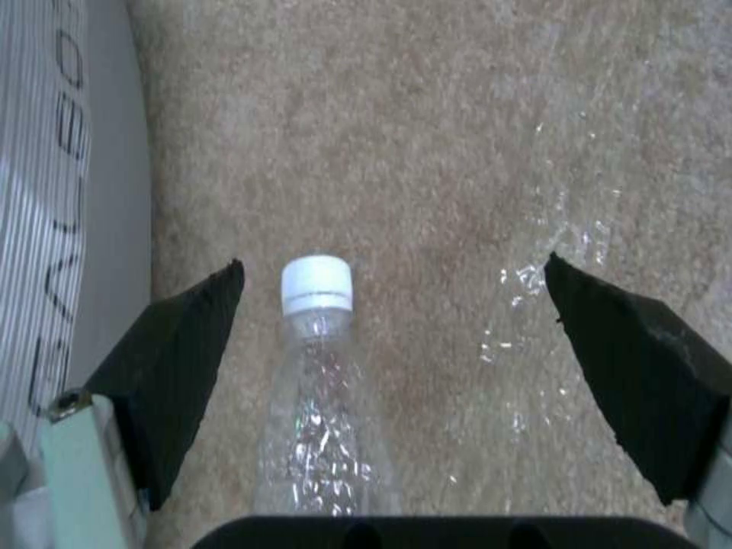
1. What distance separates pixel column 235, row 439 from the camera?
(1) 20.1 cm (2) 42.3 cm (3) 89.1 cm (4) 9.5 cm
1
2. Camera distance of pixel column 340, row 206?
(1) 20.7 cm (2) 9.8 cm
1
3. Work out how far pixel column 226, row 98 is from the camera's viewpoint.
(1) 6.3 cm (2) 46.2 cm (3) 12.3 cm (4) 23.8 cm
4
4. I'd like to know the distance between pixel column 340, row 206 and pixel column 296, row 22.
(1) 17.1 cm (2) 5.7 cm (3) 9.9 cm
3
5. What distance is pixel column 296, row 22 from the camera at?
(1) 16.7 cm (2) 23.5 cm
2
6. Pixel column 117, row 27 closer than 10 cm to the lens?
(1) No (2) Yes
1
